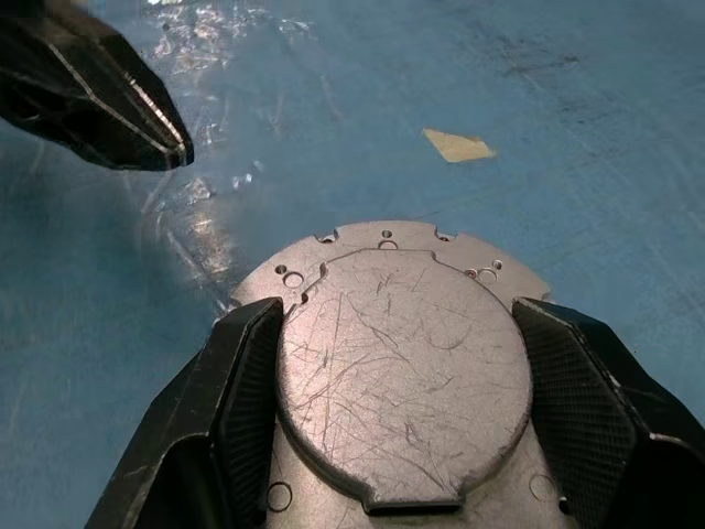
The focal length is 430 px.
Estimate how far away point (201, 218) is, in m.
0.177
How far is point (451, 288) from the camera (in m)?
0.099
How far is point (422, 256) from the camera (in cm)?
10.6
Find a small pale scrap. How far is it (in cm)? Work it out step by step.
Location: (456, 149)
Edges: (432, 144), (495, 155)
Size in pixels = sqrt((495 - 432)^2 + (155 - 144)^2) = 64 px
True size ≈ 3.0 cm
Depth = focal length * true size / size in pixels = 430 * 3.0 / 64 = 20.2 cm
